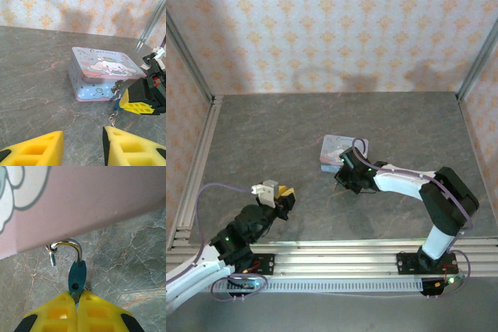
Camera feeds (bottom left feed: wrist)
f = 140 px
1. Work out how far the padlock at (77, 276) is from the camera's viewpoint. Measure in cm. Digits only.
9.1
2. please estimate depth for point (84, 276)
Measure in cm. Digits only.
9.2
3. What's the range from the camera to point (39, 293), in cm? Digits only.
17.7
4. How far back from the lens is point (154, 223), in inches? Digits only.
3.4
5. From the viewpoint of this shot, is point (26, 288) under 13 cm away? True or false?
false
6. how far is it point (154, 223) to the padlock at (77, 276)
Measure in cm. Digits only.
6.0
